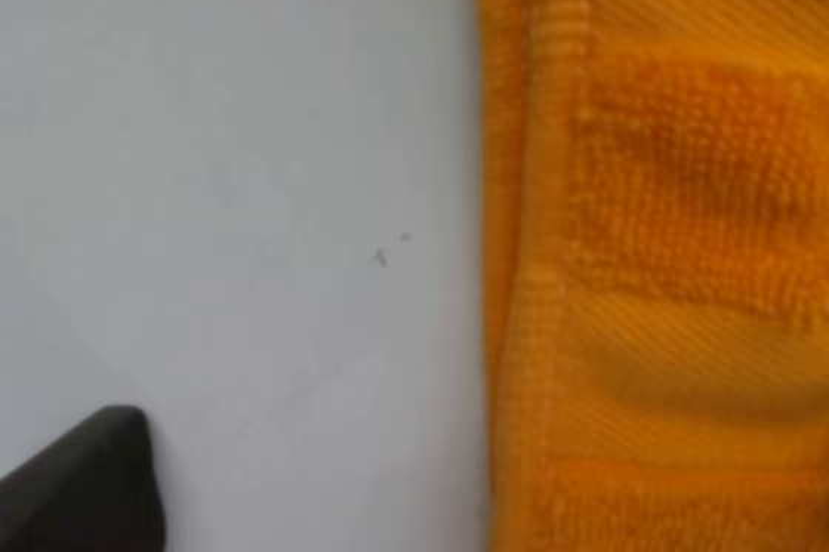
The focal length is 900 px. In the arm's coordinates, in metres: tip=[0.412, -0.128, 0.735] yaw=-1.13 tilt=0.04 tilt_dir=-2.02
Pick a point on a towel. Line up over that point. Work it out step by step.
Towel: at (715, 15)
Where the gripper would land: (496, 424)
Offset right in the image ≈ 0.021 m
Offset up in the image ≈ 0.055 m
Image right, in the arm's axes = (cos(yaw), sin(yaw)) = (cos(-1.13), sin(-1.13)) = (0.427, -0.904)
Image up, in the arm's axes = (-sin(yaw), cos(yaw)) = (0.904, 0.427)
Move = offset right · image right + offset up · image up = 0.021 · (0.427, -0.904) + 0.055 · (0.904, 0.427) = (0.059, 0.005) m
New position = tip + move = (0.412, -0.128) + (0.059, 0.005) = (0.471, -0.123) m
Length of the move = √(0.059² + 0.005²) = 0.059 m
Already lined up (within 0.02 m)? 0.059 ≥ 0.02, so no
